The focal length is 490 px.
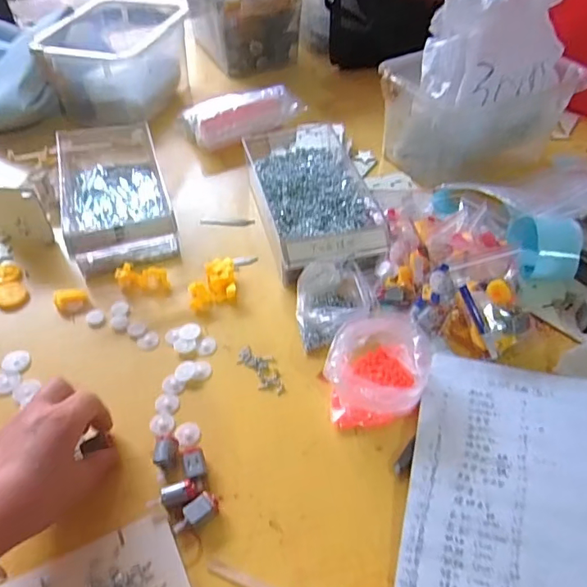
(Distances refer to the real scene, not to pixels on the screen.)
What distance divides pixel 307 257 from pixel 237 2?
0.592 metres

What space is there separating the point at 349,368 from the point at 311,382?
0.166 feet

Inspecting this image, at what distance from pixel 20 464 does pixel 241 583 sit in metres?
0.179

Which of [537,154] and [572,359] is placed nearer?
[572,359]

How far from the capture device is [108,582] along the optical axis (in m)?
0.340

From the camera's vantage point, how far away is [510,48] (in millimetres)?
619

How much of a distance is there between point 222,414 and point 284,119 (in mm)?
533

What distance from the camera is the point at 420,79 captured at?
0.706 m

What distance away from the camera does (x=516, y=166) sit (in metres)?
0.756

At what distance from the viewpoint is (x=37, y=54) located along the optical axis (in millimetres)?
765

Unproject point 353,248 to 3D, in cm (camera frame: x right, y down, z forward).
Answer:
(6.4, -4.6, 53.3)

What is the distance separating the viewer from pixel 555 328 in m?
0.527

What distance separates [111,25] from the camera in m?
0.925

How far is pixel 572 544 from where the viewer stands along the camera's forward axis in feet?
1.178

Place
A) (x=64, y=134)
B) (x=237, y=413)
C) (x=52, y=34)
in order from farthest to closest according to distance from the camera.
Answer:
(x=52, y=34) > (x=64, y=134) > (x=237, y=413)

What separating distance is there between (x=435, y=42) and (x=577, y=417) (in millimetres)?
509

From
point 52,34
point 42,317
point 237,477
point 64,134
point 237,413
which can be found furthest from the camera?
point 52,34

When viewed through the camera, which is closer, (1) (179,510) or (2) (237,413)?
(1) (179,510)

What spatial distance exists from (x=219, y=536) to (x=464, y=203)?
0.446 meters

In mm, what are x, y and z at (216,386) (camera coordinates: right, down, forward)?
(-75, 91, 470)

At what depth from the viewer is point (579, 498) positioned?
1.253ft

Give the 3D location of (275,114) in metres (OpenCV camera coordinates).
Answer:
(-0.030, -0.279, 0.804)

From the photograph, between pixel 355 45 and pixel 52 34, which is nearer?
pixel 52 34
